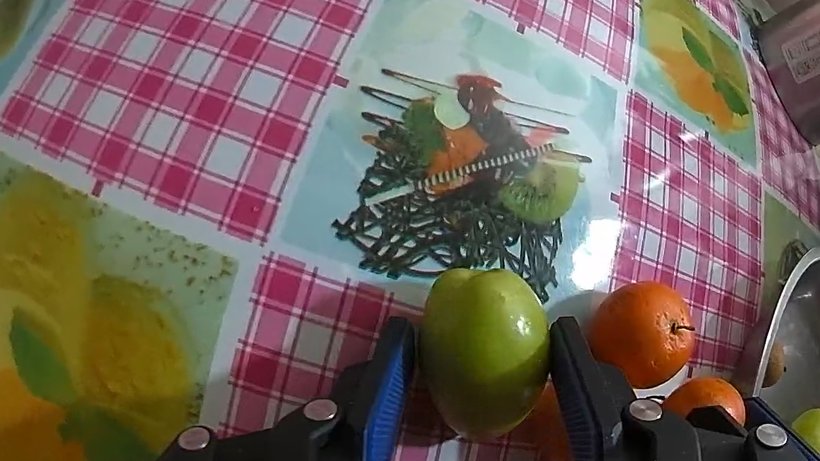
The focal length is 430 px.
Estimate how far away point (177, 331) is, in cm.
10.3
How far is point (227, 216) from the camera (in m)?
0.117
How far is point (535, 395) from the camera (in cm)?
10.8
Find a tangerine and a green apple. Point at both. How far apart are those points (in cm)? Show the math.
Tangerine: pixel (641, 330), depth ~ 13.4 cm
Green apple: pixel (485, 330), depth ~ 10.3 cm
Offset in the image plane ~ 5.4 cm
Depth offset = 13.4 - 10.3 = 3.1 cm
Straight-line distance = sqrt(offset in the image plane**2 + depth offset**2) = sqrt(5.4**2 + 3.1**2) = 6.2 cm
